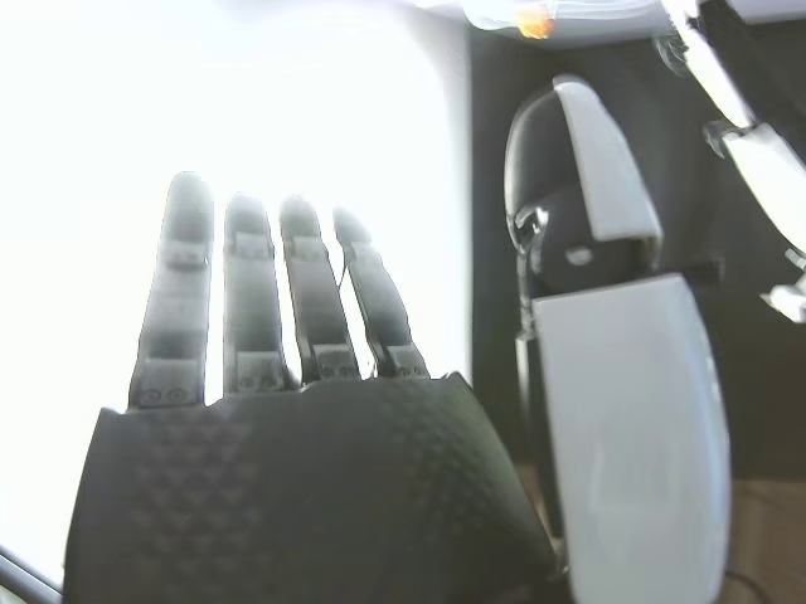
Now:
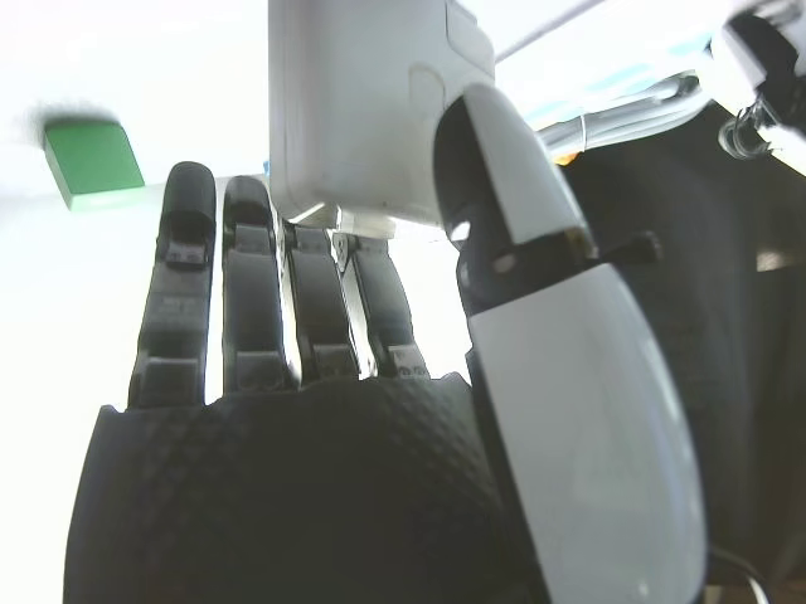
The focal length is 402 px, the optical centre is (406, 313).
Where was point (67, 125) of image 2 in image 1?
out of view
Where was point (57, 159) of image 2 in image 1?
out of view
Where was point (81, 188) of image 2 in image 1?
out of view
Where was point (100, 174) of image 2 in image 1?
out of view
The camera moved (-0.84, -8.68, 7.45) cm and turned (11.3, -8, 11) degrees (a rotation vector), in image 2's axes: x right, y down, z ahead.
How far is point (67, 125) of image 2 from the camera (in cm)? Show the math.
Same point in image 1: out of view, so can't triangulate
Depth by eye ≈ 17.6 cm
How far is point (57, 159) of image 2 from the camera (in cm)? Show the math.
Same point in image 1: out of view, so can't triangulate
Depth by eye ≈ 17.4 cm
